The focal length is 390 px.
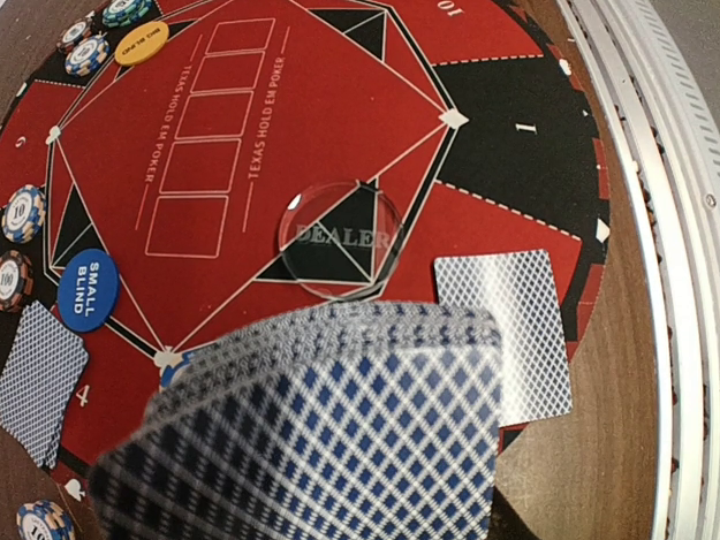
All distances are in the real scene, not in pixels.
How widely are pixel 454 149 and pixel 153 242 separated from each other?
175 millimetres

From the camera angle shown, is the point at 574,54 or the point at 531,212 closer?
the point at 531,212

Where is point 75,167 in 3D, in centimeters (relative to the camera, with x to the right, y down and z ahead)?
(-19.5, -7.1, 21.1)

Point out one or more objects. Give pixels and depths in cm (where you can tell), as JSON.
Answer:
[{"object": "clear dealer disc", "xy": [339, 236]}, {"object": "blue button", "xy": [84, 288], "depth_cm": 18.4}]

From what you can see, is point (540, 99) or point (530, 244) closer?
point (530, 244)

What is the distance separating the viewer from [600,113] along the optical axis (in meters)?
0.22

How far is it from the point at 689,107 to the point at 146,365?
42.3 cm

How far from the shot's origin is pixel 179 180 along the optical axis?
0.20m

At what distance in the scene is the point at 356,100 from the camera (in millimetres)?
215

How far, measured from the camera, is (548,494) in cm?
15.7

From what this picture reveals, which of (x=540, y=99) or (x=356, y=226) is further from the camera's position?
(x=540, y=99)

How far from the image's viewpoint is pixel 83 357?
0.17 meters

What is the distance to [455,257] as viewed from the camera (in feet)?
0.62

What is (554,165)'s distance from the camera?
0.20 m

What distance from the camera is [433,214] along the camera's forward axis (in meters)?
0.19

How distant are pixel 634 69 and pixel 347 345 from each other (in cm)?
32.9

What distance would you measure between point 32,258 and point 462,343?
271 mm

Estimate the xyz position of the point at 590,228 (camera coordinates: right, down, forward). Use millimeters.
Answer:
(129, -24, 191)
